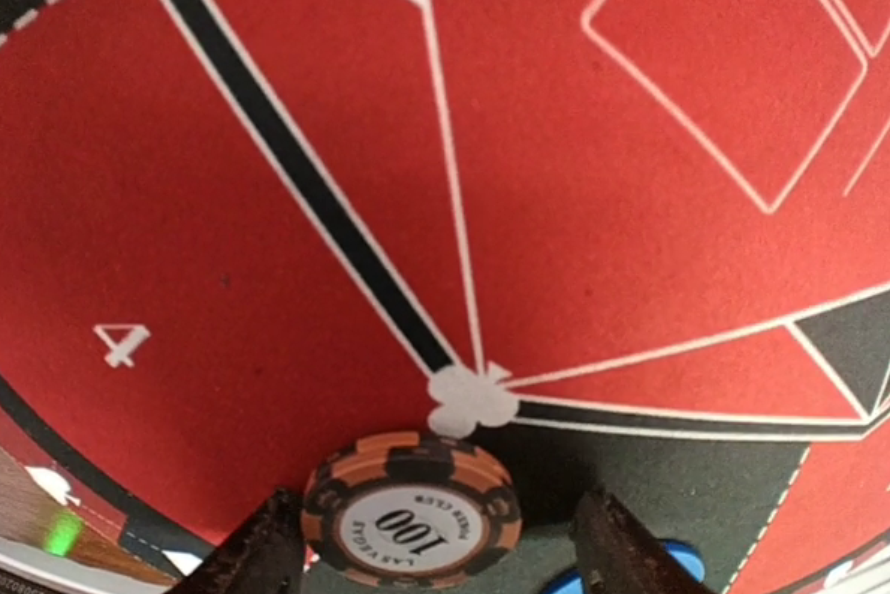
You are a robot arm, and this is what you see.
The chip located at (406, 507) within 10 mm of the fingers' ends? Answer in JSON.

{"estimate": false}

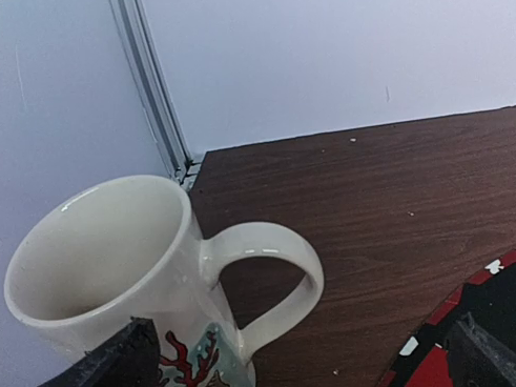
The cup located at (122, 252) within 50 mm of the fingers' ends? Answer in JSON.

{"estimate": false}

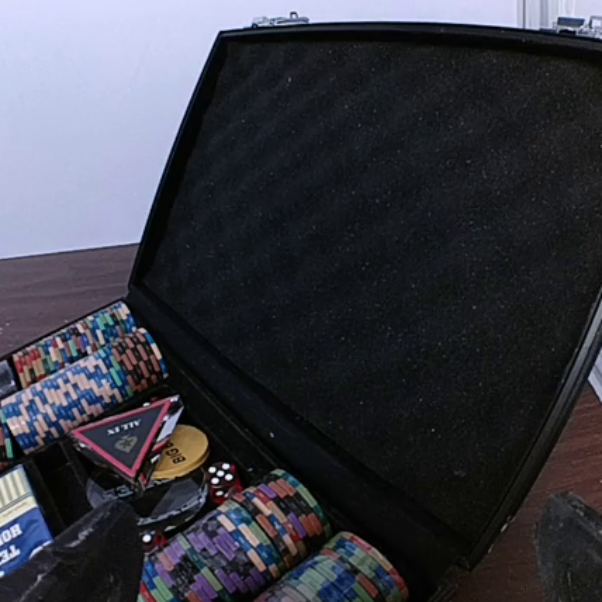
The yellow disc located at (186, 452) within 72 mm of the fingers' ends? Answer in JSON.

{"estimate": false}

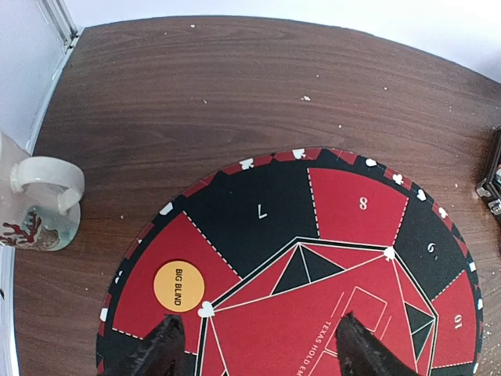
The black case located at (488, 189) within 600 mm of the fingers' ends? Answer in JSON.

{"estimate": true}

